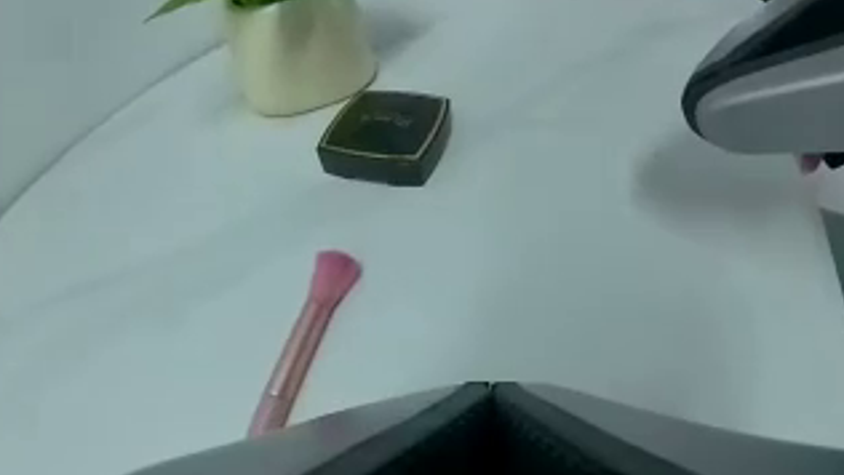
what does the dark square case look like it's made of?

shiny plastic

how wide would u say the black square compact at 385,140 is
I need it in centimetres.

6.6

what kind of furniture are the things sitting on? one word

table

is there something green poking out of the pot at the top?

yes, some leaves

